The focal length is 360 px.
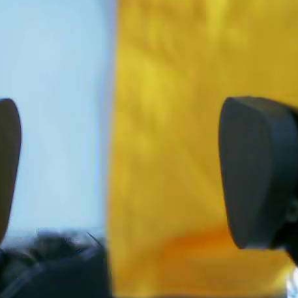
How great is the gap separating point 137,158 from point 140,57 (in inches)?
2.25

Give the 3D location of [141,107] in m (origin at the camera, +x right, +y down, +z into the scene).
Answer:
(-0.004, -0.023, 0.199)

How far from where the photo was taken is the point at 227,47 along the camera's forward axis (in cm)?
19.6

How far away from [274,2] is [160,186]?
0.389ft

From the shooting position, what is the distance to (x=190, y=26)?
0.195 meters

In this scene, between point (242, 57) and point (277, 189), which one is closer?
point (277, 189)

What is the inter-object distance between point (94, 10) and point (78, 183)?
0.099 m

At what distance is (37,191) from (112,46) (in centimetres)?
9.4

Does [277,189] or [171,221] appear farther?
[171,221]

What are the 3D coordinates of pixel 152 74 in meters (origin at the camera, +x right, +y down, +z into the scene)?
(0.002, -0.042, 0.198)

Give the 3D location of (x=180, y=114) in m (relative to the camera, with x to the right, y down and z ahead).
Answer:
(0.017, -0.019, 0.200)

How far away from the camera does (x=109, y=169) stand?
0.667 feet

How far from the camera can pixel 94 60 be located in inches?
7.79

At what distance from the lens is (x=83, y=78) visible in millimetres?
199

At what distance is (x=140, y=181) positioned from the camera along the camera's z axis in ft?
0.667

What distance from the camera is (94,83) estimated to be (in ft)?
0.653

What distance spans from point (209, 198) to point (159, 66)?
0.079m

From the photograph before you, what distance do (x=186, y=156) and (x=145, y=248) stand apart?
2.28 inches

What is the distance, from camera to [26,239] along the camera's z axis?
208 millimetres

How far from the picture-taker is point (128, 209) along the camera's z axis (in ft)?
0.671

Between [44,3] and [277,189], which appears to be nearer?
[277,189]
